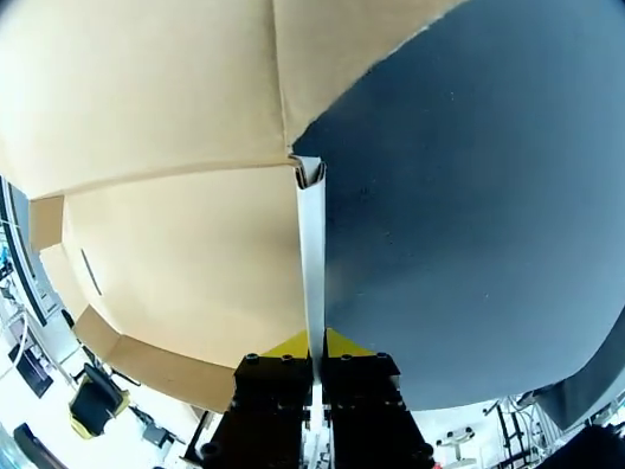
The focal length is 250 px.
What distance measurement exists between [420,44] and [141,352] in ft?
0.94

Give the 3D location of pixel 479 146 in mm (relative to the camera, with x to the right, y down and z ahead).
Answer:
(98, -53, 117)

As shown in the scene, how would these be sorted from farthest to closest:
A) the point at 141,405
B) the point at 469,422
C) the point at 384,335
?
the point at 141,405 → the point at 469,422 → the point at 384,335

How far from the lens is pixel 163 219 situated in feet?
0.37

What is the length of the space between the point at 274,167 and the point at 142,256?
0.10m

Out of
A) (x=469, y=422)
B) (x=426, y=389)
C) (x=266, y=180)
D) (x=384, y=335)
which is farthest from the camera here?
(x=469, y=422)

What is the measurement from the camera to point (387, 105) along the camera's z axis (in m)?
0.12

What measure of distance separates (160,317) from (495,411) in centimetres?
254.5

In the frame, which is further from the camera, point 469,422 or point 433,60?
point 469,422

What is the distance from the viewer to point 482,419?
1.37 m

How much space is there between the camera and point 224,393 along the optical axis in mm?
128

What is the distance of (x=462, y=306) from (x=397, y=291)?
56mm

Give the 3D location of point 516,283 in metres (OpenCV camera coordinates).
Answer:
(0.157, 0.036, 0.141)

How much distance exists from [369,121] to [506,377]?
0.29 m

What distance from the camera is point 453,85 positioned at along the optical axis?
0.11 meters

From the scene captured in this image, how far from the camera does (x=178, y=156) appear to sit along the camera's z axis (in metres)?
0.10

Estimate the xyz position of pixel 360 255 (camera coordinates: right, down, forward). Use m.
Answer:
(0.030, 0.013, 0.155)

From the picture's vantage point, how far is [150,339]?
15.3 centimetres

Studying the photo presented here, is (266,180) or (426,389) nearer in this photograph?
(266,180)

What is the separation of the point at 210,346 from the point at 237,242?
8.2 centimetres

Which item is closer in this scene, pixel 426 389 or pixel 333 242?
pixel 333 242

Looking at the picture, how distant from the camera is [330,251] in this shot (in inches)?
6.20

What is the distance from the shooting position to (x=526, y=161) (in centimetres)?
11.1
